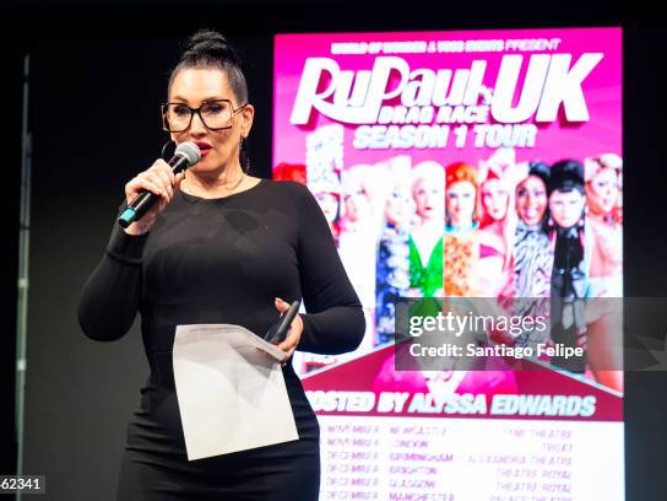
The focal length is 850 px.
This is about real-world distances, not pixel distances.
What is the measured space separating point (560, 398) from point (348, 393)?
88 cm

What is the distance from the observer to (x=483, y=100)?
11.8 ft

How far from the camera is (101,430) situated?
381 cm

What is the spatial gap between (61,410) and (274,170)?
4.74 ft

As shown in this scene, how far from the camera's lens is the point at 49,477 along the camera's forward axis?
3.80 m

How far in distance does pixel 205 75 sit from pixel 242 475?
0.66 meters

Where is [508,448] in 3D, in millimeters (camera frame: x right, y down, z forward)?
(725, 822, 3544)

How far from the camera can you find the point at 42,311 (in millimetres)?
3873

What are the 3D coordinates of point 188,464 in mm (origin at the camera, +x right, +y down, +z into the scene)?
(-220, 324, 1290)

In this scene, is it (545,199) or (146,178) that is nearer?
(146,178)

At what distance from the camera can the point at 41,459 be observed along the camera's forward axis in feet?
12.5

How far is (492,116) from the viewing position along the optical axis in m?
3.59

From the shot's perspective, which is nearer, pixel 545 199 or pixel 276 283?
pixel 276 283

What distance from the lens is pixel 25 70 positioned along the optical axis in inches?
159

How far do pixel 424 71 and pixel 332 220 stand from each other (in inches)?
29.3

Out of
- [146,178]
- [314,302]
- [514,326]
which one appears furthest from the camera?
[514,326]

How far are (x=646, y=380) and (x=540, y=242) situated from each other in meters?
0.73

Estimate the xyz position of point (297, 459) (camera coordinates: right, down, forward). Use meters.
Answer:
(-0.06, 0.33, 1.34)

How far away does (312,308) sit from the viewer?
59.7 inches

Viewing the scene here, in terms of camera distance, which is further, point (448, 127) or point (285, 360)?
point (448, 127)

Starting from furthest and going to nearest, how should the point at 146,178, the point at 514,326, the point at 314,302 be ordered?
the point at 514,326, the point at 314,302, the point at 146,178

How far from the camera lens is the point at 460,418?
357 cm

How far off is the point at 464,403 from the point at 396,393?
283 mm
